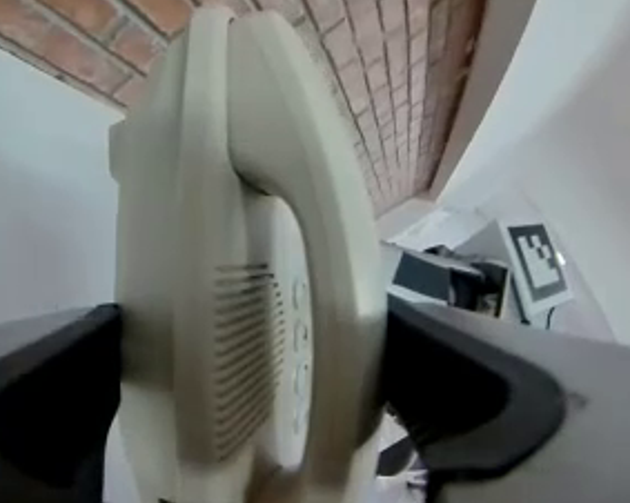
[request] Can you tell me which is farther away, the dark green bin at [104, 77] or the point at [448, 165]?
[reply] Not in view
